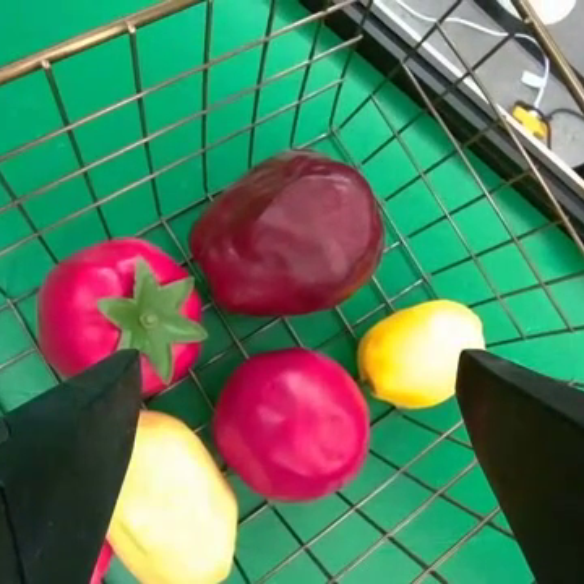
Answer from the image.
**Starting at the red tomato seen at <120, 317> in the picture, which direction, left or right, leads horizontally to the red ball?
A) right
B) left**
A) right

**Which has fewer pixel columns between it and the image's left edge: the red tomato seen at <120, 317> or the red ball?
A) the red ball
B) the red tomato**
B) the red tomato

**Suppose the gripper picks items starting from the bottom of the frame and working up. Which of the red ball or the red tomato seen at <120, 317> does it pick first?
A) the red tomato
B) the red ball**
B) the red ball

